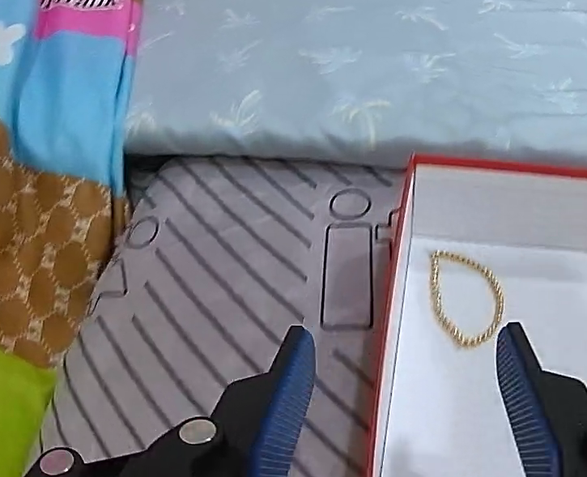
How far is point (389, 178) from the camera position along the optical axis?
1.097ft

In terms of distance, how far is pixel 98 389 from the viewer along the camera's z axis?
25.4 centimetres

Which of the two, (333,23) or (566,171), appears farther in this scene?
(333,23)

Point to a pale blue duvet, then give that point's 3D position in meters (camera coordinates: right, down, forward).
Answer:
[484, 53], at (0.154, -0.154, 0.369)

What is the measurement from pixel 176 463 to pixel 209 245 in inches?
9.63

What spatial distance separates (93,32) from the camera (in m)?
0.395

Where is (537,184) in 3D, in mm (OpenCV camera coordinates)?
(131, -29, 246)

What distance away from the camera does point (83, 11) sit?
413 millimetres

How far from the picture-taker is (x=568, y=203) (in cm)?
24.9

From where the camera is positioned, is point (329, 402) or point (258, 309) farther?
point (258, 309)

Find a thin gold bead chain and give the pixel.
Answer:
[465, 300]

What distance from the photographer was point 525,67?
0.353 metres

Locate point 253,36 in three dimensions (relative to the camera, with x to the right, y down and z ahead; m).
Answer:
(-0.041, -0.176, 0.416)

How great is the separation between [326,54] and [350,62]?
23mm

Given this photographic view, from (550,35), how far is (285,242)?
1.031 ft

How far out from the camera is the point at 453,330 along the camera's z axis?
0.251 m

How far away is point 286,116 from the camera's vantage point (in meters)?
0.335

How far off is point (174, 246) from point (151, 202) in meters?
0.052

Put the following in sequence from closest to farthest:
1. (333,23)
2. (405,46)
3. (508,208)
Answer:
(508,208), (405,46), (333,23)
